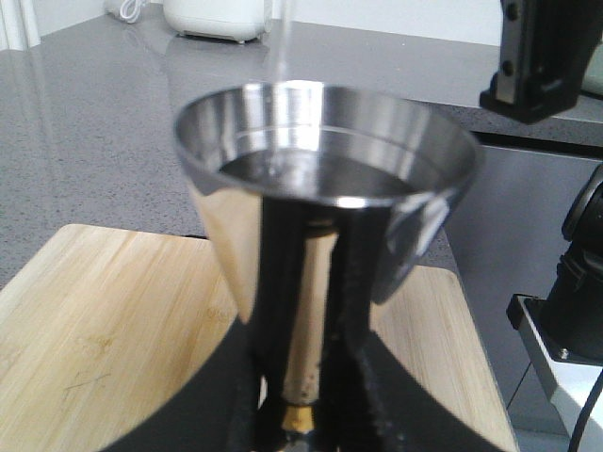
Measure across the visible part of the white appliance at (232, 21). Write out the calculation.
Real size ≈ 20.8 cm
Edges: (167, 21), (269, 21)
Apparent size = 269 - 167 = 102 px
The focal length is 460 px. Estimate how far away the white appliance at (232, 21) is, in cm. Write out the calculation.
Depth = focal length × real size / apparent size = 460 × 20.8 / 102 = 93.8 cm
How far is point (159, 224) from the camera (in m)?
0.373
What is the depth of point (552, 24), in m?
0.119
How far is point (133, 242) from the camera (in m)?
0.319
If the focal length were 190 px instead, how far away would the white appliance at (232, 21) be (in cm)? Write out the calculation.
Depth = focal length × real size / apparent size = 190 × 20.8 / 102 = 38.7 cm
